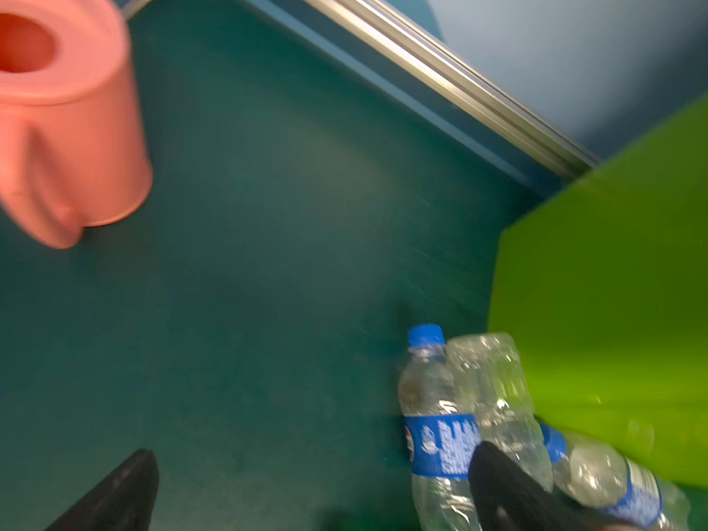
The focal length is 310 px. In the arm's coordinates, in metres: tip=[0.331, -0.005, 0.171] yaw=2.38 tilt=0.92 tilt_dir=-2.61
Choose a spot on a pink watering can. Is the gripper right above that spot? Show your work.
Pink watering can: at (20, 46)
Where the gripper would land: (236, 434)
Gap right in the image ≈ -0.144 m
Gap up in the image ≈ 0.183 m
Image right, in the arm's axes = (cos(yaw), sin(yaw)) = (cos(2.38), sin(2.38)) = (-0.724, 0.690)
Image up, in the arm's axes = (-sin(yaw), cos(yaw)) = (-0.690, -0.724)
Move = gap right × image right + gap up × image up = -0.144 × (-0.724, 0.690) + 0.183 × (-0.690, -0.724) = (-0.022, -0.232) m
New position = tip + move = (0.331, -0.005) + (-0.022, -0.232) = (0.309, -0.237) m
Distance to move = √((-0.022)² + (-0.232)²) = 0.233 m
Lined up (within 0.02 m)? 0.233 ≥ 0.02, so no
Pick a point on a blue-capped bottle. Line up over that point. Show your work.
Blue-capped bottle: at (441, 424)
Where the gripper would land: (236, 434)
Gap right in the image ≈ 0.150 m
Gap up in the image ≈ 0.005 m
Image right, in the arm's axes = (cos(yaw), sin(yaw)) = (cos(2.38), sin(2.38)) = (-0.724, 0.690)
Image up, in the arm's axes = (-sin(yaw), cos(yaw)) = (-0.690, -0.724)
Move = gap right × image right + gap up × image up = 0.150 × (-0.724, 0.690) + 0.005 × (-0.690, -0.724) = (-0.112, 0.100) m
New position = tip + move = (0.331, -0.005) + (-0.112, 0.100) = (0.219, 0.095) m
Distance to move = √((-0.112)² + 0.100²) = 0.150 m
Lined up to begin with (within 0.02 m)? 0.150 ≥ 0.02, so no
